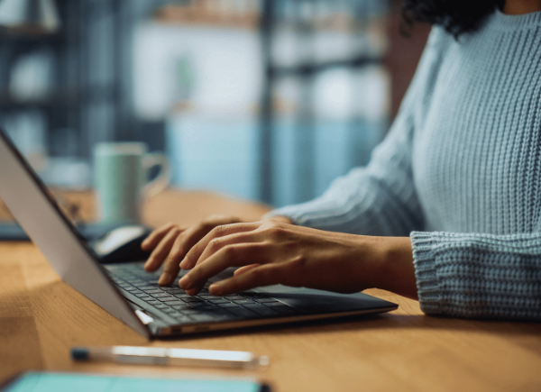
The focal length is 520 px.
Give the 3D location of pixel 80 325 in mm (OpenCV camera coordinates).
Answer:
(-173, 118, 473)

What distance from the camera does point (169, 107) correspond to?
3.38 metres

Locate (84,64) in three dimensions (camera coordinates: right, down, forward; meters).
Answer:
(-1.24, -0.87, 3.45)

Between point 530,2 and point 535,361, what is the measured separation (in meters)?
0.64

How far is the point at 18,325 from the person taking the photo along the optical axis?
479mm

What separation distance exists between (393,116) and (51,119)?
2283 millimetres

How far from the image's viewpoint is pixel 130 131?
3287mm

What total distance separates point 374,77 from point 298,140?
2.29 ft

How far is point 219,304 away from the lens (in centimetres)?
50

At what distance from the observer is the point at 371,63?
3.62 m

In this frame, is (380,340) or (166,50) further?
(166,50)

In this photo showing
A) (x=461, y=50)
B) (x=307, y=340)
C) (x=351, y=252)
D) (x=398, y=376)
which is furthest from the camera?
(x=461, y=50)

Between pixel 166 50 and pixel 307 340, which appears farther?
pixel 166 50

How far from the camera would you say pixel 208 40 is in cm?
339

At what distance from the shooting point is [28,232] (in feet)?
2.03

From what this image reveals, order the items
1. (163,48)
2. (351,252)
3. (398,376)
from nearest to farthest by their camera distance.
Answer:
(398,376) < (351,252) < (163,48)

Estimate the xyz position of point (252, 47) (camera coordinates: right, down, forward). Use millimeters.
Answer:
(-115, -973, 3400)

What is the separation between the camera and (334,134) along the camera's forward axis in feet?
12.0

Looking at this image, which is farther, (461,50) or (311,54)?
(311,54)

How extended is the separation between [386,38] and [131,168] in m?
2.85

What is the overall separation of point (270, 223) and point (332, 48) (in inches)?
126

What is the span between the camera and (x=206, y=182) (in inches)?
142

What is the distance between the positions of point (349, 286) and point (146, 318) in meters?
0.20
